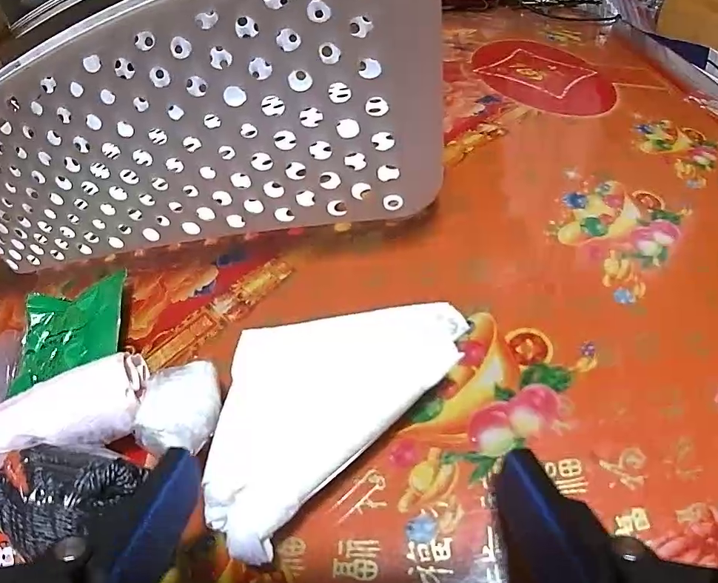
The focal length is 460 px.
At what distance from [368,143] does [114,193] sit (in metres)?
0.112

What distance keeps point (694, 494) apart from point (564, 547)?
0.258 feet

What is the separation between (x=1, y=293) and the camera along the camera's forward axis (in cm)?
24.3

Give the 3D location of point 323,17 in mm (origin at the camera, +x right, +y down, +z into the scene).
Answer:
(-10, -85, 122)

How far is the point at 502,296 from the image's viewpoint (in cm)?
17.1

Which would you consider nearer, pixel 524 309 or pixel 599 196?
pixel 524 309

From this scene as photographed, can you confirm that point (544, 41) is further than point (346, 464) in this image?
Yes

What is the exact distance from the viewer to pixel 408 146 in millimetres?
165

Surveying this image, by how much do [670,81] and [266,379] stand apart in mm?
410

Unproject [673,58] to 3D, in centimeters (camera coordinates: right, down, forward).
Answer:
(32.6, -25.1, 34.4)

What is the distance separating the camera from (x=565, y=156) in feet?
0.753

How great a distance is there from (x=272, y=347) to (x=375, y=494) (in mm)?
57

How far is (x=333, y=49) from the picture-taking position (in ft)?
0.433

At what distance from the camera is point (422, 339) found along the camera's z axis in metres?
0.139

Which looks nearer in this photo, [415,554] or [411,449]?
[415,554]

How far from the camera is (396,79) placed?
0.142 meters

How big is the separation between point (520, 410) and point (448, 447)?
0.027m

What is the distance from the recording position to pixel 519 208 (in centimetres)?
20.5

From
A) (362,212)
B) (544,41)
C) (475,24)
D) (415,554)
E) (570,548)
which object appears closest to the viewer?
(570,548)

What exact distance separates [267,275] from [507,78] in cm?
24.9

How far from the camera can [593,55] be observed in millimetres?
344

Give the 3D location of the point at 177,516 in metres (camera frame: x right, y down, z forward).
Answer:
(-0.042, 0.051, 0.089)

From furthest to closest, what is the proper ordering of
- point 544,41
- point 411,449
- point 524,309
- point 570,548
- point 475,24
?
point 475,24
point 544,41
point 524,309
point 411,449
point 570,548
